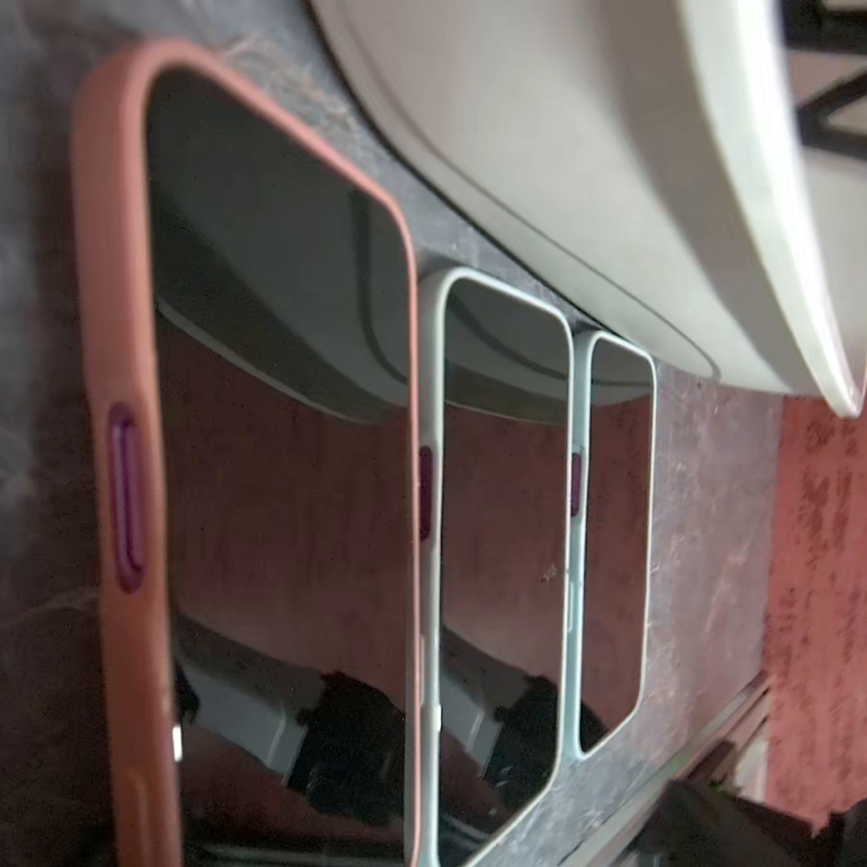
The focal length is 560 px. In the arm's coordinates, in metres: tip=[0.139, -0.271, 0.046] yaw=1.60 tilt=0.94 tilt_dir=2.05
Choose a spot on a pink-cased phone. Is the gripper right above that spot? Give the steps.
Pink-cased phone: at (112, 98)
Going straight down, the gripper lands at: (338, 768)
Gap right in the picture ~ -0.034 m
Gap up in the picture ~ 0.100 m
Picture right, in the arm's axes = (cos(yaw), sin(yaw)) = (cos(1.60), sin(1.60)) = (-0.029, 1.000)
Picture up, in the arm's axes = (-sin(yaw), cos(yaw)) = (-1.000, -0.029)
Move = gap right * picture right + gap up * picture up = -0.034 * (-0.029, 1.000) + 0.100 * (-1.000, -0.029) = (-0.099, -0.037) m
Goal = tip + move = (0.139, -0.271) + (-0.099, -0.037) = (0.040, -0.308) m
Length of the move = sqrt((-0.099)**2 + (-0.037)**2) = 0.106 m
Lined up (within 0.02 m)? 0.106 >= 0.02, so no
